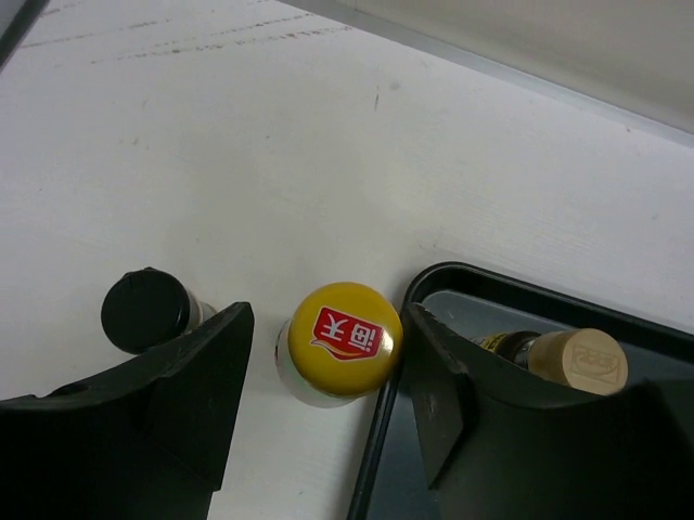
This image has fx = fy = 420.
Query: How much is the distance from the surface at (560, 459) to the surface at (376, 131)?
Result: Straight line: 13.0 inches.
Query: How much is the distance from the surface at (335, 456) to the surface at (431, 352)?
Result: Straight line: 8.4 inches.
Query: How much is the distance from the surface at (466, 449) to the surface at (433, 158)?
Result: Straight line: 12.0 inches.
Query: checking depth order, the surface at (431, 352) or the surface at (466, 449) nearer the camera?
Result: The nearer one is the surface at (466, 449).
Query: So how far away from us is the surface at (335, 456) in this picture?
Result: It's roughly 11.3 inches from the lens.
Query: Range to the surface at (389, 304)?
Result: Roughly 4.9 inches from the viewpoint.
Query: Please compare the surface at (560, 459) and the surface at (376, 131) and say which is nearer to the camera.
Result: That's the surface at (560, 459).
